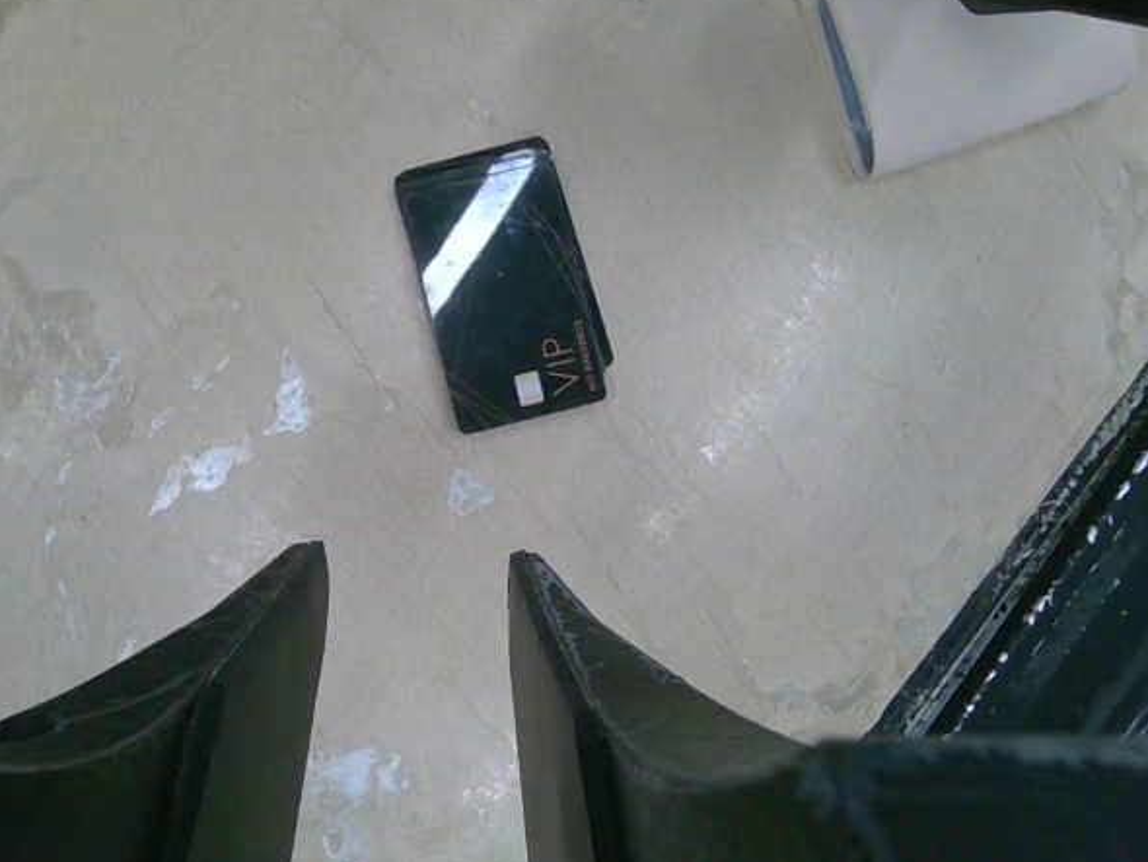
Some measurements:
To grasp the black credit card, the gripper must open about 57 mm.
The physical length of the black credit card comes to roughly 93 mm.
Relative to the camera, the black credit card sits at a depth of 291 mm.
